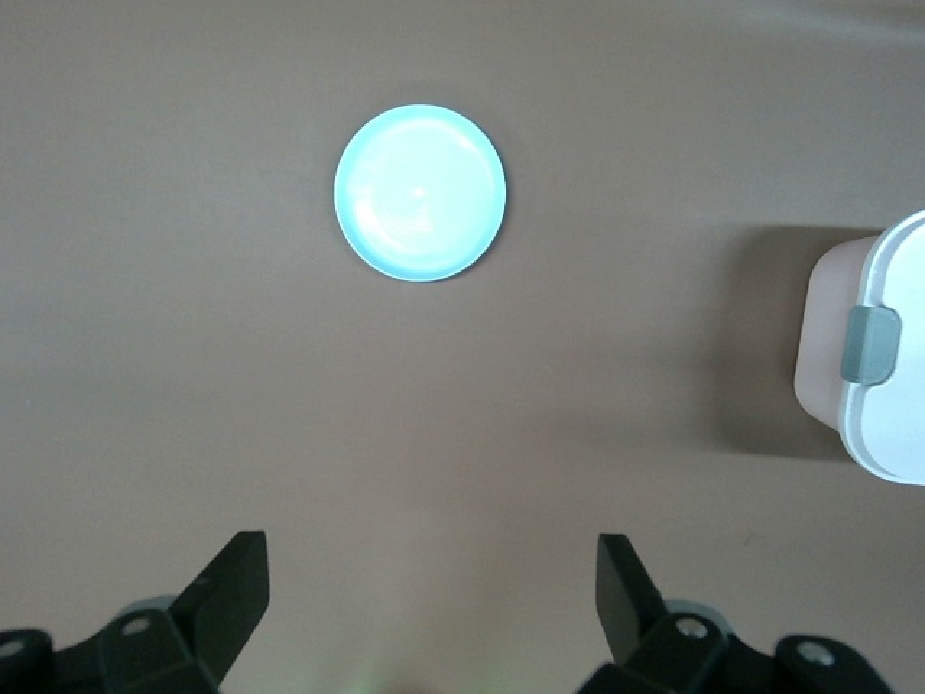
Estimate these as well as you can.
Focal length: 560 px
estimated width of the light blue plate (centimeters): 18
